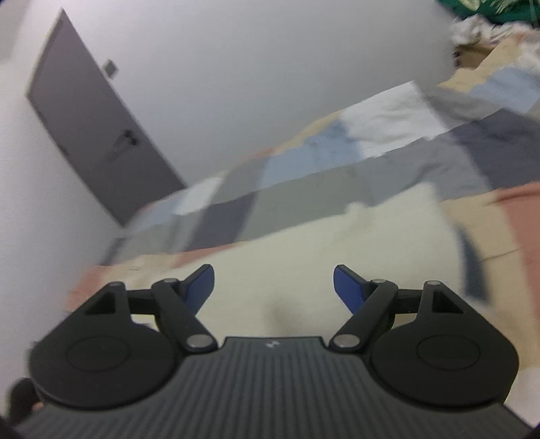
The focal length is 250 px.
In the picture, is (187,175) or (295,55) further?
(187,175)

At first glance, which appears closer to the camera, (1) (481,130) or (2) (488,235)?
(2) (488,235)

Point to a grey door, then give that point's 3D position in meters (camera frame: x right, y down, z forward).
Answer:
[90, 132], at (-1.377, -0.615, 1.437)

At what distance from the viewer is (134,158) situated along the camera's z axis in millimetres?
1525

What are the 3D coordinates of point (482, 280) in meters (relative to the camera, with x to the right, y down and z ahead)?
(0.194, 0.062, 0.171)

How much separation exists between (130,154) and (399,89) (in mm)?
1668

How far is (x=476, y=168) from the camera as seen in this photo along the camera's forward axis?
0.868 feet

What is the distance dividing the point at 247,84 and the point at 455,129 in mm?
968

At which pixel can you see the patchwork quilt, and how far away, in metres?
(303, 188), 0.460 metres

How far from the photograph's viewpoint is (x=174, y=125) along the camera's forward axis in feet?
4.215

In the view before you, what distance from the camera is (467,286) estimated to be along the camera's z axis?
0.580ft

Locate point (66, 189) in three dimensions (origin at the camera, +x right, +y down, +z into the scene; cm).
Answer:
(-182.0, -21.9, 163.7)

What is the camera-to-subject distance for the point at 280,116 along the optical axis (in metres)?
1.129

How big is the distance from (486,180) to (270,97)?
40.11 inches

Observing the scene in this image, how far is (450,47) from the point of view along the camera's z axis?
0.724 meters

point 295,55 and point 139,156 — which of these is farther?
point 139,156

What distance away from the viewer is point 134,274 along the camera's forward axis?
24.31 inches

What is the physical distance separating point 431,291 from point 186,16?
1.338m

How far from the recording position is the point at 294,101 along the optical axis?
107.0 cm
